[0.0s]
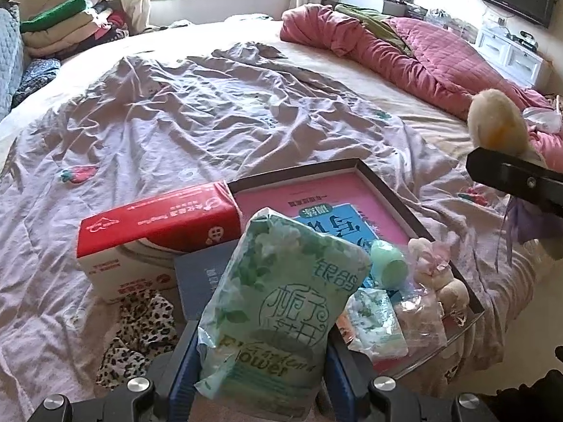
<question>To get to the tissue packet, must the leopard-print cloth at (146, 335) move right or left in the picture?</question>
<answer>right</answer>
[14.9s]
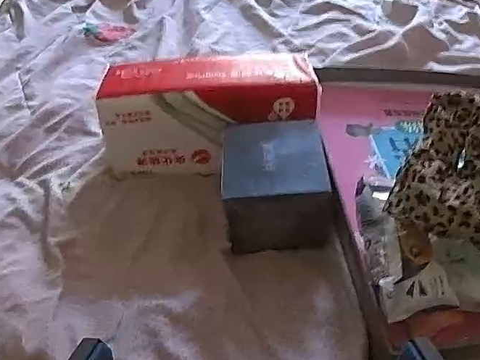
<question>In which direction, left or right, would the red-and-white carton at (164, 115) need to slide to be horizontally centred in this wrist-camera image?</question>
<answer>right</answer>
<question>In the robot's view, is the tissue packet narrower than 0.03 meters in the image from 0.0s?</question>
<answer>nope</answer>
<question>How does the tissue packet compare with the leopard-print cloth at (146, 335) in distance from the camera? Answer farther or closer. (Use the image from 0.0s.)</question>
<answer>closer</answer>
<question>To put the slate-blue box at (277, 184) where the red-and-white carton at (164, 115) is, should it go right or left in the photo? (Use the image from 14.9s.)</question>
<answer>left</answer>
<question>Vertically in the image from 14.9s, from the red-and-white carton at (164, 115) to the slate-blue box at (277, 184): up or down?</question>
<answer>down</answer>
